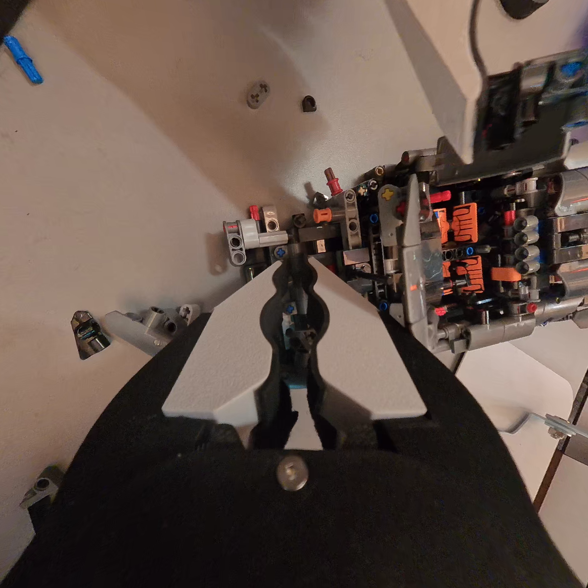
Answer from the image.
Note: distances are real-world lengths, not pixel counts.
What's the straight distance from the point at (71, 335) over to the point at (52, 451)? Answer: 0.060 m.
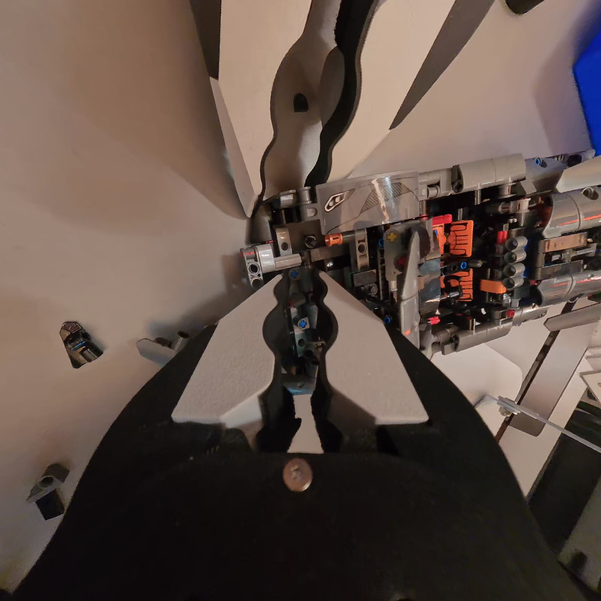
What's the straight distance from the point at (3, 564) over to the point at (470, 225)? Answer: 0.333 m.
